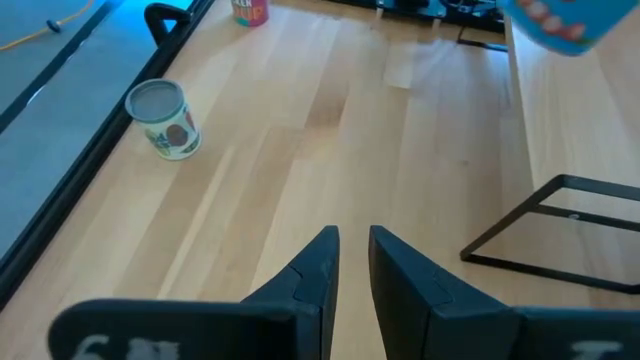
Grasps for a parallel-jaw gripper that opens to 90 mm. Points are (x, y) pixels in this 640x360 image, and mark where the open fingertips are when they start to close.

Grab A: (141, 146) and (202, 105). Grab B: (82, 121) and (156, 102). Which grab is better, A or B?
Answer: A

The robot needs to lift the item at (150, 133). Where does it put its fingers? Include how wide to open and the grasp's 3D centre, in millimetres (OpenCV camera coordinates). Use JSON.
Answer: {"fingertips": [[131, 132], [197, 103]], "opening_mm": 86, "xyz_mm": [-198, -83, 404]}

